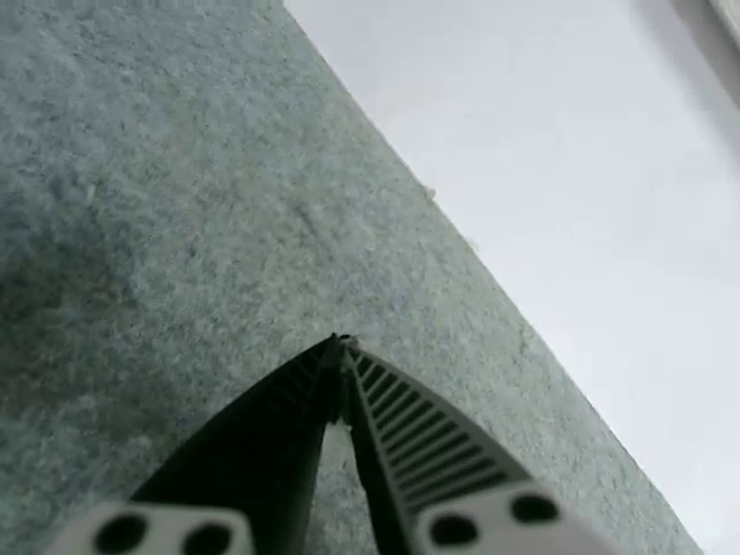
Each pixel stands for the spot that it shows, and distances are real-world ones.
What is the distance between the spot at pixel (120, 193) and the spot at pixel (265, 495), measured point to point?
approximately 6.6 in
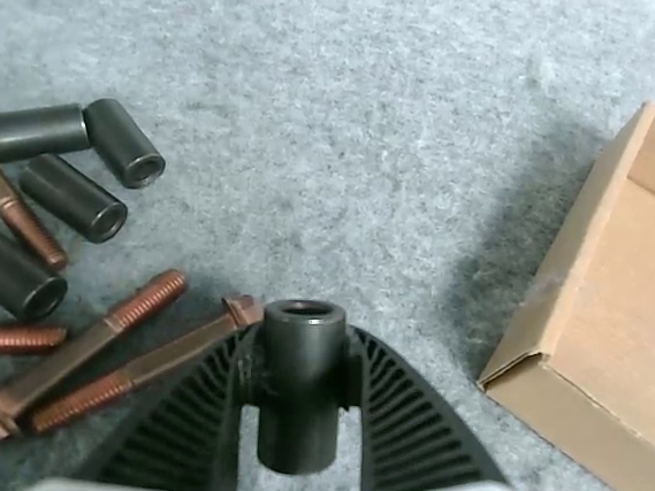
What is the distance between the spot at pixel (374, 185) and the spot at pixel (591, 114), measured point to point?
approximately 5.5 in
